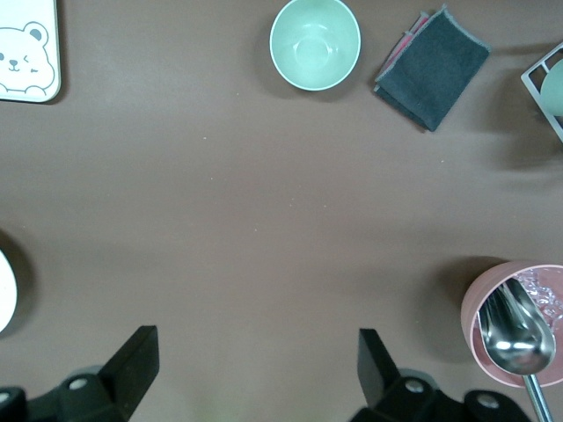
- Which is farther out, the spot at column 265, row 309 or the spot at column 238, row 51?
A: the spot at column 238, row 51
B: the spot at column 265, row 309
- B
- Given 90 centimeters, is the spot at column 17, row 60 nearer the camera than that?
A: Yes
B: No
- A
- What's the z-distance of the spot at column 369, row 178 from the camera?
A: 213 centimeters
B: 27 centimeters
C: 106 centimeters
D: 53 centimeters
- D
- Please estimate how far the spot at column 17, row 60 lies from the spot at column 211, row 110.
A: 20 centimeters
B: 42 centimeters
C: 29 centimeters
D: 59 centimeters
- C
- Please tell me the depth of the spot at column 211, row 110 as seen from the camera.
A: 399 centimeters
B: 51 centimeters
C: 201 centimeters
D: 101 centimeters
- B
- Estimate how far from the lens the spot at column 16, row 156 is.
A: 6 centimeters
B: 53 centimeters
C: 26 centimeters
D: 13 centimeters
- B
- What distance separates the spot at column 240, row 316 from the camera?
A: 31 centimeters
B: 201 centimeters
C: 108 centimeters
D: 58 centimeters
- D
